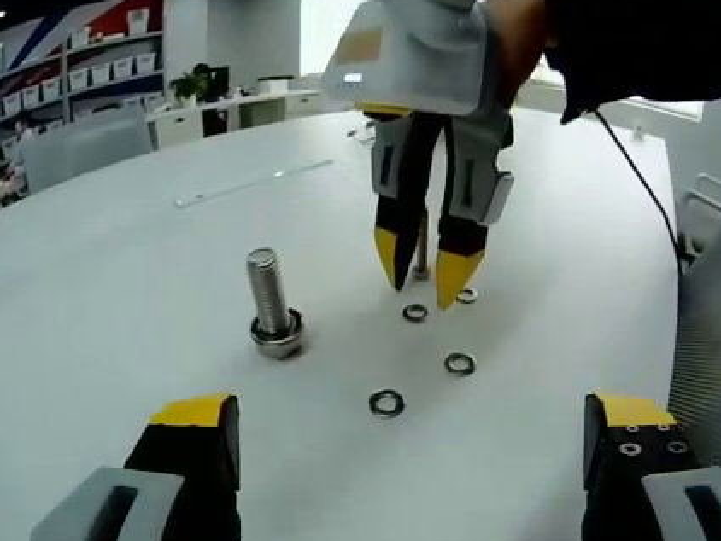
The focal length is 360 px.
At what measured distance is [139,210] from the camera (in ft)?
1.57

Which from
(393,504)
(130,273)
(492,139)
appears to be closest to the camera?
(393,504)

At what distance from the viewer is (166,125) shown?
92.29 inches

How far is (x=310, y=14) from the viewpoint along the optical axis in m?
3.65

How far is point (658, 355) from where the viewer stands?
18.9cm

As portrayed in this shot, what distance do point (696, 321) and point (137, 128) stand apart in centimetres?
131.3

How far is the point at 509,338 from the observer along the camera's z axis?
0.23m

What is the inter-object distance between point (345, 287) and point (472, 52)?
203 millimetres

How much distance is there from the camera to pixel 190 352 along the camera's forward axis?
227mm

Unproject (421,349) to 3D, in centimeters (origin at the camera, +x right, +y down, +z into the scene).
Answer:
(3.8, 5.1, 22.7)

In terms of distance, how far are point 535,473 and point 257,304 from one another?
0.589 ft

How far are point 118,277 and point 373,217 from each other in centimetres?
29.3

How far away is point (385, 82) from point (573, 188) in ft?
1.66

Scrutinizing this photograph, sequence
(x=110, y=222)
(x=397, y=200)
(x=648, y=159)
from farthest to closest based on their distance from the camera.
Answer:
(x=648, y=159), (x=110, y=222), (x=397, y=200)

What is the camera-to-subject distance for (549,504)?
0.409ft

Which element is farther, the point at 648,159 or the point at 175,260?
the point at 648,159

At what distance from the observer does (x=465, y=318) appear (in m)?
0.25

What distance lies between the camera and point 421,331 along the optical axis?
0.791 ft

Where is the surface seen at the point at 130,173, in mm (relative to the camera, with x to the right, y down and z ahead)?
(-550, -214, 707)

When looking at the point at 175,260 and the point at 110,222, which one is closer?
the point at 175,260

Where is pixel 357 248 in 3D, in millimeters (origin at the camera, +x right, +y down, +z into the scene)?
(-2, -21, 350)

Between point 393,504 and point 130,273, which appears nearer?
point 393,504

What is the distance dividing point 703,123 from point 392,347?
2474mm
